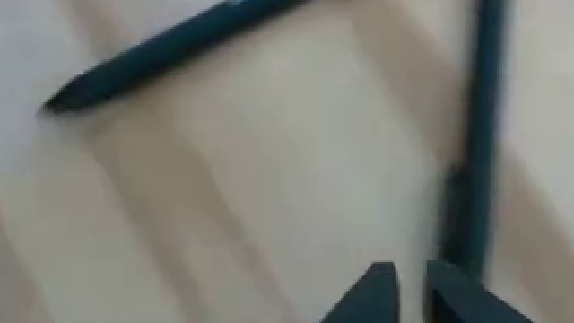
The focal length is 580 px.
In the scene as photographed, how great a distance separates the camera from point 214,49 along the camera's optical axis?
0.181 m

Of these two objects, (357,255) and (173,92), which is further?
(173,92)

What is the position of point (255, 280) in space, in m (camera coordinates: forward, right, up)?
(0.160, -0.008, -0.033)

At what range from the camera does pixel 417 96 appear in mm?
168

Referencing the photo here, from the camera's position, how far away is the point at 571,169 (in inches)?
6.14

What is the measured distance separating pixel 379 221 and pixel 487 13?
2.72 inches

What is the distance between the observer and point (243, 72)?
0.583ft

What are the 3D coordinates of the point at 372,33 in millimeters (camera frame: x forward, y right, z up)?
(176, 26, 38)

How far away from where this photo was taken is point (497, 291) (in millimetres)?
150

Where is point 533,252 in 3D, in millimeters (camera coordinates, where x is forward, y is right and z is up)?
(151, 67, -25)

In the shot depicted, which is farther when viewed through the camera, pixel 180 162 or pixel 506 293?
pixel 180 162

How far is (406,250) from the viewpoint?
0.514 ft

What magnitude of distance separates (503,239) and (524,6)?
0.072 m

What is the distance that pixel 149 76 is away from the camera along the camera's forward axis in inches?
7.07

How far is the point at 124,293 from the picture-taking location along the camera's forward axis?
0.165 meters

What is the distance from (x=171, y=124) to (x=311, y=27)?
5.0 centimetres

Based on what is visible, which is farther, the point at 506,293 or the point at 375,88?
the point at 375,88

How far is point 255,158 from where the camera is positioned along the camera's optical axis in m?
0.170

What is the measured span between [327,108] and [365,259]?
4.5 cm

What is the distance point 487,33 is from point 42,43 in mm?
133

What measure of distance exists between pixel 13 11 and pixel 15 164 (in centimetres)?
4.9
